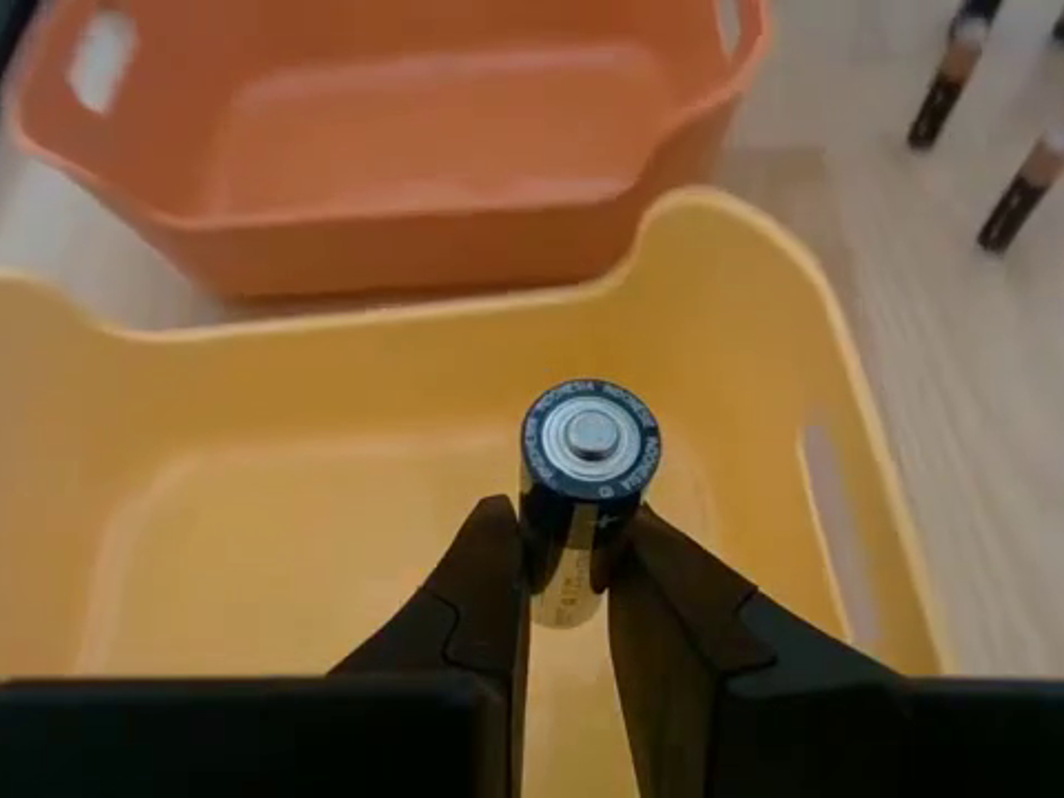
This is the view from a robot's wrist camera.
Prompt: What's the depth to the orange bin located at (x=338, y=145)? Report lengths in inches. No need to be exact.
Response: 11 inches

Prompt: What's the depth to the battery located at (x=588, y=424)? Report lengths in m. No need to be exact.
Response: 0.08 metres

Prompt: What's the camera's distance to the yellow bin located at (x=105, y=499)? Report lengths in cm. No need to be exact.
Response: 21 centimetres

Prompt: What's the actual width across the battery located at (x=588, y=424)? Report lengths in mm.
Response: 13 millimetres

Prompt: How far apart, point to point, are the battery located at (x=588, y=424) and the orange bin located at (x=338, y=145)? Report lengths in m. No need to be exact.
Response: 0.24 metres

